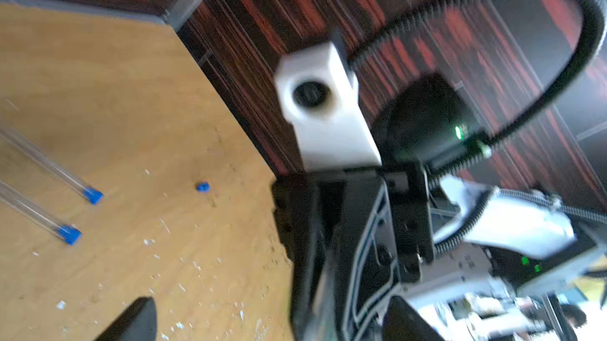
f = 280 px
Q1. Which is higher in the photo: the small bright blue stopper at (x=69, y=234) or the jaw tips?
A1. the small bright blue stopper at (x=69, y=234)

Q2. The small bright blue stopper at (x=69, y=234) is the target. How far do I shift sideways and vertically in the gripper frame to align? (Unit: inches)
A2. left 8.8 inches, down 5.3 inches

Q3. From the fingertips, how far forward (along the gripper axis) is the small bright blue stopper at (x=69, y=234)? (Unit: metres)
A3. 0.185 metres

